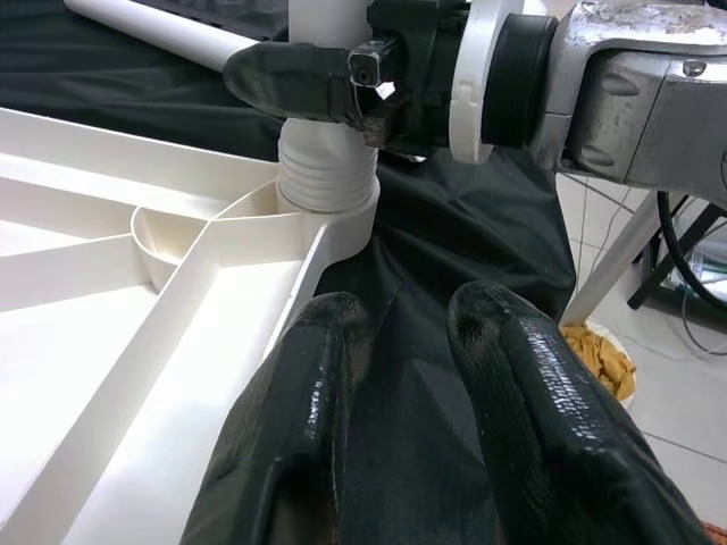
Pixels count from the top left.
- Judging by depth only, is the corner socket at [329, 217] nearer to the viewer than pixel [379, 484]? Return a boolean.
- false
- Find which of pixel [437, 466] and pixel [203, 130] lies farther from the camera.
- pixel [203, 130]
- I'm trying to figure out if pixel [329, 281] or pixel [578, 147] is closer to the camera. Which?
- pixel [578, 147]
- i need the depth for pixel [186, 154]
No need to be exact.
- 10 inches
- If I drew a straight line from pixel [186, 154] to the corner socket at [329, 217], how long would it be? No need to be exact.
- 4 inches
